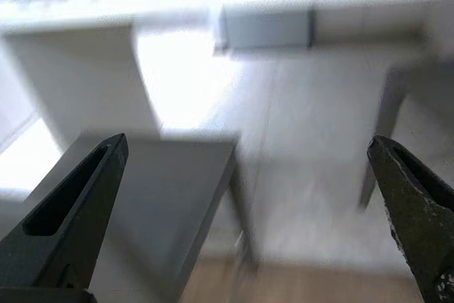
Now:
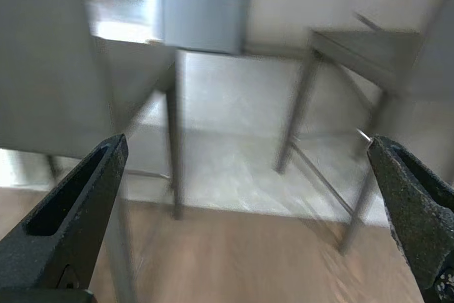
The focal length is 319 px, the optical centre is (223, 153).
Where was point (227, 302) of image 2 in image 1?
out of view
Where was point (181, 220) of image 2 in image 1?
[258, 275]
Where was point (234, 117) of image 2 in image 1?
[308, 136]
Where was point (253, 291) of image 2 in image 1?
out of view
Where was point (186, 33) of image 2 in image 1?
[250, 35]
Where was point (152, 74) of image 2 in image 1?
[207, 200]
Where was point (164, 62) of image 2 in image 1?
[218, 173]
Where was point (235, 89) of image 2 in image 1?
[307, 99]
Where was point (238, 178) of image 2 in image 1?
[316, 218]
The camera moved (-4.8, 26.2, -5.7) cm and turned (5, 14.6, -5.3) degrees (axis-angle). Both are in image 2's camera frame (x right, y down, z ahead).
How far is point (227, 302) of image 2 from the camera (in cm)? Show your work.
Same point in image 1: out of view, so can't triangulate
Depth by eye ≈ 82.2 cm
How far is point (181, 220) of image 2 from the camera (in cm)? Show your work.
Same point in image 1: (258, 275)
Lens distortion: small
Corrected for the turn = (258, 275) rotated by (-5, -14.6, 5.3) degrees = (163, 309)
Shift in y = 309 - 220 = 89 px
Pixels from centre = 309 - 153 = 156 px
Depth = (focal length × move down - pixels from centre × move ahead) / shift = (319 × 26.2 - 156 × (-5.7)) / 89 = (8357.8 - (-889.2)) / 89 = 9247 / 89 = 103.9 cm
